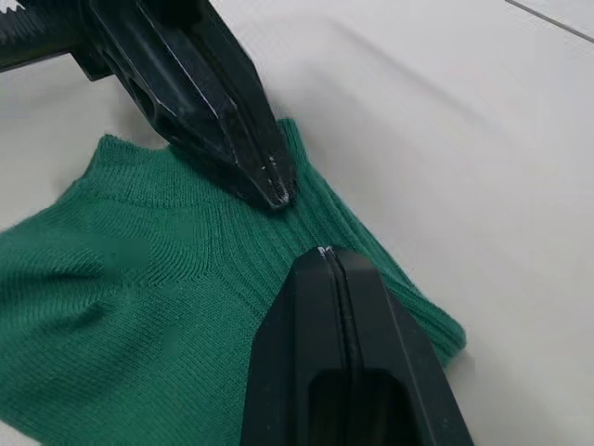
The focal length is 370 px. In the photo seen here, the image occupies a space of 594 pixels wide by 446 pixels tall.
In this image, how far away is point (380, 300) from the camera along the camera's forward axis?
0.068 metres

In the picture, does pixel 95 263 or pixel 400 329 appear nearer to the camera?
pixel 400 329

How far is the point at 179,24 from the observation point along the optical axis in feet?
0.327

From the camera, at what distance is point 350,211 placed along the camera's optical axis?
114mm

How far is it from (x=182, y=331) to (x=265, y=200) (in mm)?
41

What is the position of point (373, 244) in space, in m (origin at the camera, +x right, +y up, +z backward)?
(0.023, -0.007, -0.110)

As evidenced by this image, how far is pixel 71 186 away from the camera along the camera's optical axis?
113mm

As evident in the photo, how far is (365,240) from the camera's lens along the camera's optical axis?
0.108 m

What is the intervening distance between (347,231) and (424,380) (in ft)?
0.179

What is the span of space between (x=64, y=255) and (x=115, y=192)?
29 mm

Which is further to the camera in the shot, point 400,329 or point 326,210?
point 326,210

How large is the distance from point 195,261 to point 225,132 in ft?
0.120

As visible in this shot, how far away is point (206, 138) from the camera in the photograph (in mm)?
99

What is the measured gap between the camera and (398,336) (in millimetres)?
63

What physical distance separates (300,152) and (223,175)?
3.4 centimetres

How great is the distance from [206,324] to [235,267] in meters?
0.018

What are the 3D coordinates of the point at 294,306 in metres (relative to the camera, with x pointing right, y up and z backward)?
(0.000, -0.015, -0.066)

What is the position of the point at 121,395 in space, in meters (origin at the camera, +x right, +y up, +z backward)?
(-0.038, -0.038, -0.078)

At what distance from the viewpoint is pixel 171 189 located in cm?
11.7

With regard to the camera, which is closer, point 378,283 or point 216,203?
point 378,283

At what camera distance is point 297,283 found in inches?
2.79
